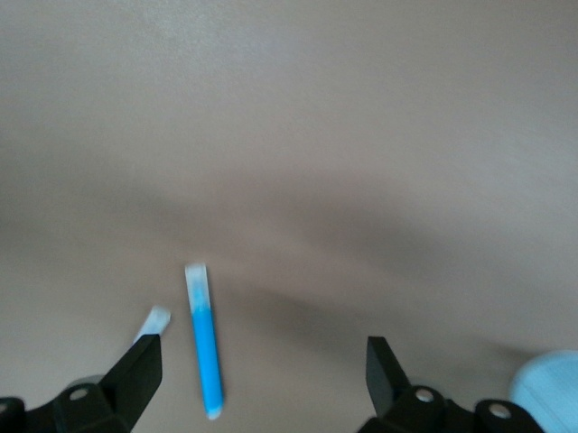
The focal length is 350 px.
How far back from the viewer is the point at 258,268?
263mm

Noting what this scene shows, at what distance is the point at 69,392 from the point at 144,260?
0.166 metres

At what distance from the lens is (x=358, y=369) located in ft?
0.934

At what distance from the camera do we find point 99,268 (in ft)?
0.870

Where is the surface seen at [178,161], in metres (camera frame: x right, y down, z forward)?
(-0.079, -0.040, 0.243)

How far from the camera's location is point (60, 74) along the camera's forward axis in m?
0.230

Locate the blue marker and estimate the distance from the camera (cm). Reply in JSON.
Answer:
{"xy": [203, 339], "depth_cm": 27.0}

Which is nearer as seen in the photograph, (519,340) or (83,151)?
(83,151)

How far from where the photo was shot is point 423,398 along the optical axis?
102mm

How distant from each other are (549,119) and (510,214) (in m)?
0.068

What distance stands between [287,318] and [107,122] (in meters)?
0.194

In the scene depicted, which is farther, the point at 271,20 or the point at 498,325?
the point at 498,325

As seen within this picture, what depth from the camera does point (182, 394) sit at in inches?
11.59

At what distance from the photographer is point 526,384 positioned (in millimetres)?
285

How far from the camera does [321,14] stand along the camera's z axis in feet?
0.716

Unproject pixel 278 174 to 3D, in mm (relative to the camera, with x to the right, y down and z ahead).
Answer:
(-9, -30, 245)

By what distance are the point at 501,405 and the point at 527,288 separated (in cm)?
20.7
